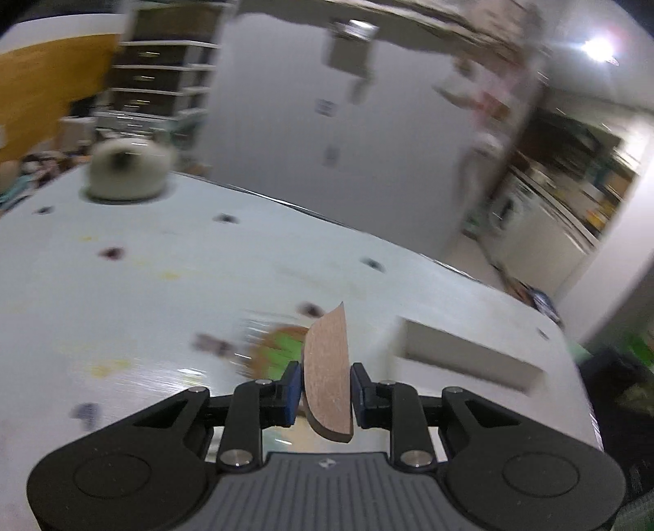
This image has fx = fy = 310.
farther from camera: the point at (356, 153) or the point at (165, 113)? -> the point at (356, 153)
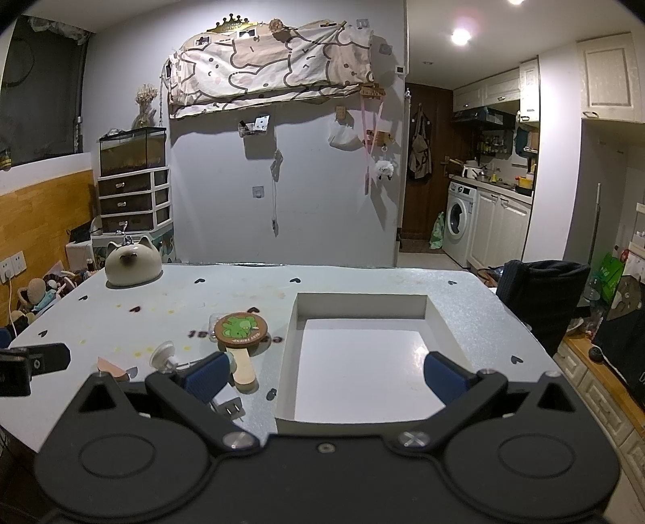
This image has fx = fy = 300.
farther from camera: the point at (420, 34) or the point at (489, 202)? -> the point at (489, 202)
